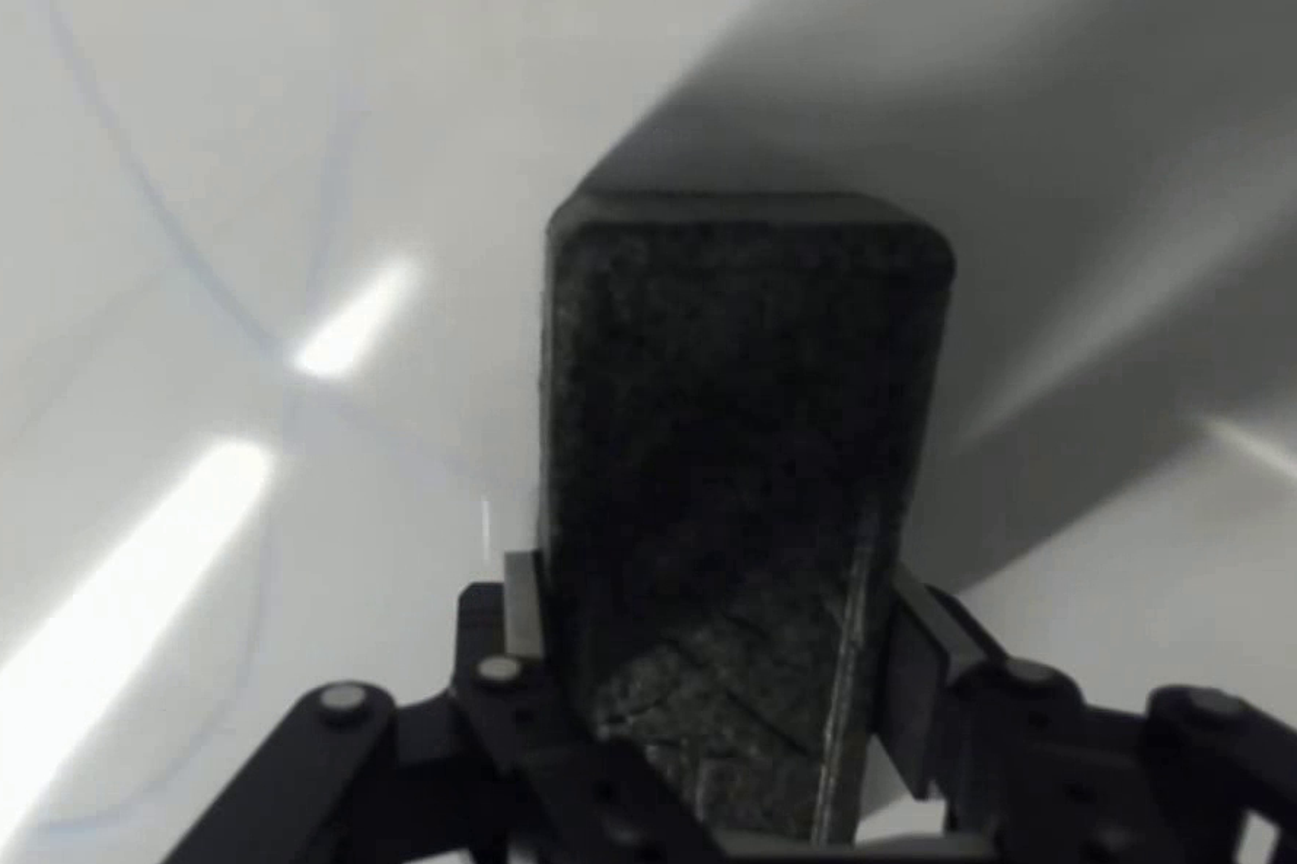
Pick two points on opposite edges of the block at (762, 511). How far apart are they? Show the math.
True span ~ 4.9 cm
Endpoints: (542, 484), (900, 528)
Span in pixels = sqrt((900 - 542)**2 + (528 - 484)**2) = 361 px
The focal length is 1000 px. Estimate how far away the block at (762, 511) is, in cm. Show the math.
Depth = focal length * true span / span in pixels = 1000 * 4.9 / 361 = 13.6 cm
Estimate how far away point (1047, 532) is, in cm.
16.8
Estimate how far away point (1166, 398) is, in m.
0.157
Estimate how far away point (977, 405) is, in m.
0.159
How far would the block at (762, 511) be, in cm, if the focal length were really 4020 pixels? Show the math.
Depth = focal length * true span / span in pixels = 4020 * 4.9 / 361 = 54.6 cm
